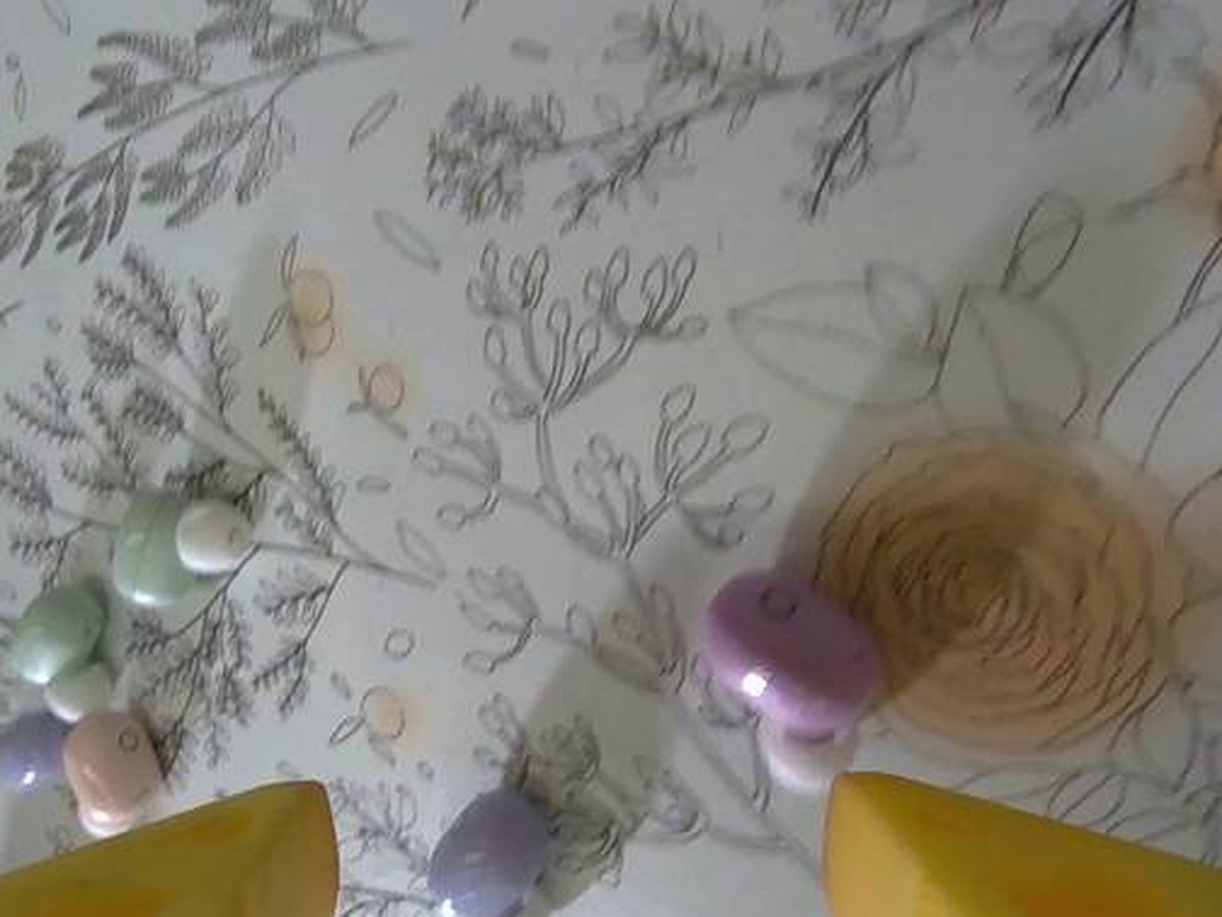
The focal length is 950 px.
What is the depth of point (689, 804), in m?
0.133
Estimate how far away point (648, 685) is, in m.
0.133
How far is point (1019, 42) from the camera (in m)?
0.099
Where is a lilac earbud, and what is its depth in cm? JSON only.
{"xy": [786, 646], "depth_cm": 11.0}
